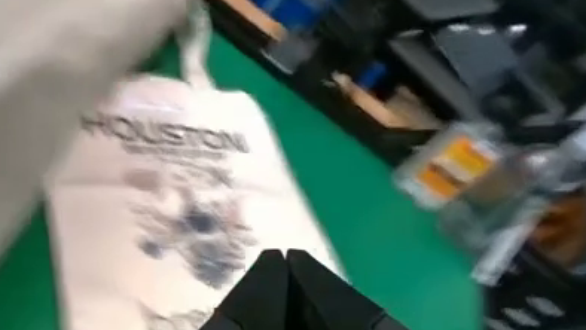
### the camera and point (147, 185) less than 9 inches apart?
No.

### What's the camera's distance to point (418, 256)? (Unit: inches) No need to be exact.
The depth is 27 inches.

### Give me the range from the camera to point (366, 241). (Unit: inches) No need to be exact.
25 inches from the camera.

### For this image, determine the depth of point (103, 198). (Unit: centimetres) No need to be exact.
The depth is 43 centimetres.

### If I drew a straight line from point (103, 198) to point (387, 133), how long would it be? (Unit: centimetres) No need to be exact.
52 centimetres

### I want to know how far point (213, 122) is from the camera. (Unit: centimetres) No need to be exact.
59 centimetres, roughly.

